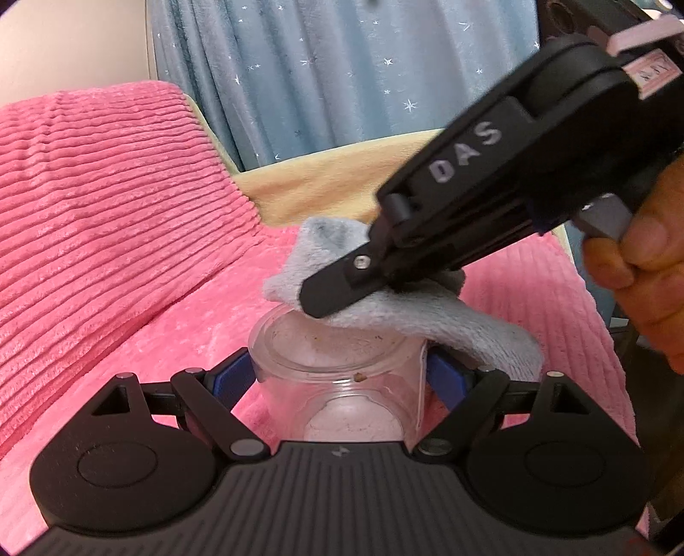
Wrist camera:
Prompt: Given point (491, 167) and point (315, 189), return the one closer to the camera.
Response: Point (491, 167)

Prompt: Estimate the true distance between point (613, 309) and point (316, 142).
Response: 862mm

Prompt: Please estimate how far point (364, 319) lies from point (315, 189).
Response: 476mm

Prompt: Point (420, 15) to point (491, 167), how far?
Response: 655mm

Prompt: Point (364, 319) is it farther from camera than point (316, 142)?
Response: No

